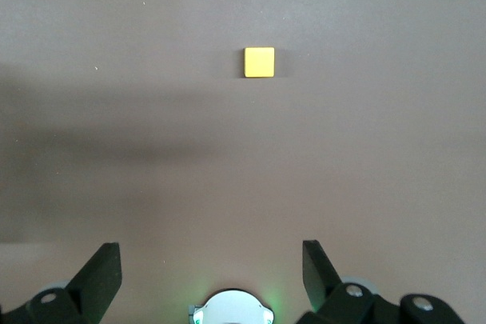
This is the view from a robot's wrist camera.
In the left-right direction, the yellow block located at x=259, y=58 is displaced from the claw by 63 mm right.
To line up on the yellow block located at x=259, y=58, the camera view shows the gripper should go up.
For the fingertips to be even with the yellow block located at x=259, y=58, the arm must advance 409 mm.
